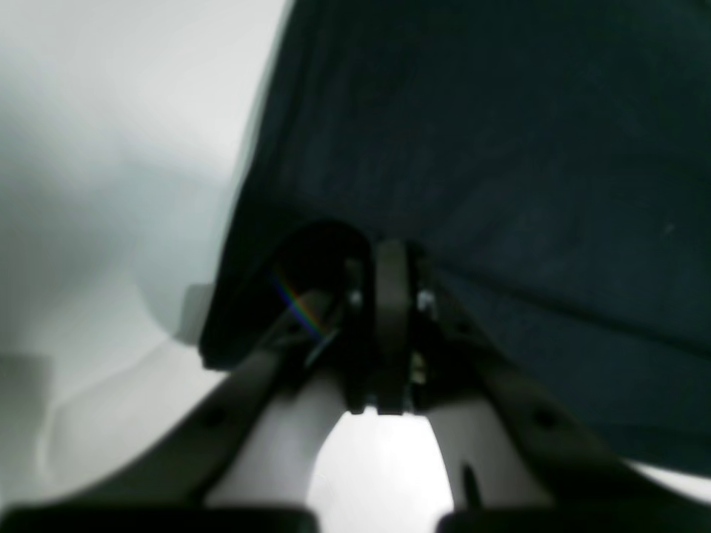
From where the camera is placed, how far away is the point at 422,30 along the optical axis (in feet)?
0.69

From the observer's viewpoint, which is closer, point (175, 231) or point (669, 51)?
point (175, 231)

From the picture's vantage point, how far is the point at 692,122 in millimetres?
253

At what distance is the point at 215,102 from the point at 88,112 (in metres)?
0.05

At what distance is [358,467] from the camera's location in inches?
6.99

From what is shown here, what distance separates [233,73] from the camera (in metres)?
0.18

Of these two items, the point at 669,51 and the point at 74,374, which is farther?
the point at 669,51

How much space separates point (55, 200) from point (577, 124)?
0.860 ft

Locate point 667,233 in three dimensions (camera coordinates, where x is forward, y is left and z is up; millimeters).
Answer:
(238, -195, 21)

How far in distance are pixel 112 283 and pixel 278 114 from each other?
0.10 m

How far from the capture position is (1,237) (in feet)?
0.52

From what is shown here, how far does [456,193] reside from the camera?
0.675ft

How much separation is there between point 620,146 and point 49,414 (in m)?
0.31

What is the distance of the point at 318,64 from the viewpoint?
19.4cm

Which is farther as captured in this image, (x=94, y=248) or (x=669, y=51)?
(x=669, y=51)

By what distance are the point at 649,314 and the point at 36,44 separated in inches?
12.21

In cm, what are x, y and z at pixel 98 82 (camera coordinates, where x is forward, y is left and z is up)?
(17.1, 10.4, 7.5)

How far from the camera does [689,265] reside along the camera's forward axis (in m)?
0.24

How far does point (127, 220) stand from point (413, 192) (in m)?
0.13

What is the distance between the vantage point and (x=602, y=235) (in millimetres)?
224

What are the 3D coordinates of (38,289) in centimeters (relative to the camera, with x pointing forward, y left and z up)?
(15.8, 11.9, -0.9)
